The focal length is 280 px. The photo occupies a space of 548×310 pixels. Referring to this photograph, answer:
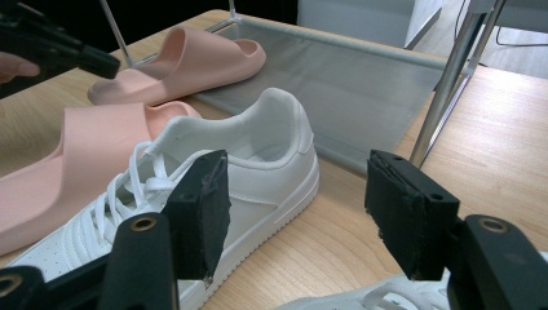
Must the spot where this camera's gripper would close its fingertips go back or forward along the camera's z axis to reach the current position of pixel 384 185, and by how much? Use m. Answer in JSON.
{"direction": "back", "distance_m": 0.027}

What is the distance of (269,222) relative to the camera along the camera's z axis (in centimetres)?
23.0

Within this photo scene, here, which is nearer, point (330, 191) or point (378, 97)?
point (330, 191)

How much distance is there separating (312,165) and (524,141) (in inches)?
9.78

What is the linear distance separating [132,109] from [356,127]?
0.26 meters

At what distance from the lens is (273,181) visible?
0.678 feet

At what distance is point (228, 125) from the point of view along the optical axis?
0.25 metres

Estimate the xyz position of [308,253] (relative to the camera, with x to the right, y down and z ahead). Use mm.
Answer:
(29, 83, 235)

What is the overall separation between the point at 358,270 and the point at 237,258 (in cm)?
9.7

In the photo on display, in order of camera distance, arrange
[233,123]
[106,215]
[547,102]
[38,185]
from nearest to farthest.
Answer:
[106,215]
[233,123]
[38,185]
[547,102]

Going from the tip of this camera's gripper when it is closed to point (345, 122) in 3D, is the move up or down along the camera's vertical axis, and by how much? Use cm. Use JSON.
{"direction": "up", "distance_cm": 4.7}

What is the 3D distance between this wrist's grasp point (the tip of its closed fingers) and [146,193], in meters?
0.11

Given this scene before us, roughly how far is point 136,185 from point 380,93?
1.071 feet

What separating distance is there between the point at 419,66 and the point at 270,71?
0.23 metres

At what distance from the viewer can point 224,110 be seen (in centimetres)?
38.4

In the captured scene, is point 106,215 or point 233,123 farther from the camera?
point 233,123

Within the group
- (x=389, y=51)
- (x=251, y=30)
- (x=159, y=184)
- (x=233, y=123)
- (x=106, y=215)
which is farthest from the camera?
(x=251, y=30)

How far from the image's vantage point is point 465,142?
311 millimetres

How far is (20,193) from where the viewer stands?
0.28 meters

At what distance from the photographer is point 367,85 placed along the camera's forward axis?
15.73 inches

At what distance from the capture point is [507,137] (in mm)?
311

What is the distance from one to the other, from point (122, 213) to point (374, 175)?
164 mm

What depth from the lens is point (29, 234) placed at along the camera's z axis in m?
0.26

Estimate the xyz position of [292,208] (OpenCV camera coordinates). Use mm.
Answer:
(17, 47, 244)

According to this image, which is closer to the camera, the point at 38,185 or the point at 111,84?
the point at 38,185

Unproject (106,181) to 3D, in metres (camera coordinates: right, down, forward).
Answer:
(-0.157, 0.025, 0.263)

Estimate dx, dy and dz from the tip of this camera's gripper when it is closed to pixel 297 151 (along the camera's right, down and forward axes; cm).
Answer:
(1.0, -0.9, 10.5)
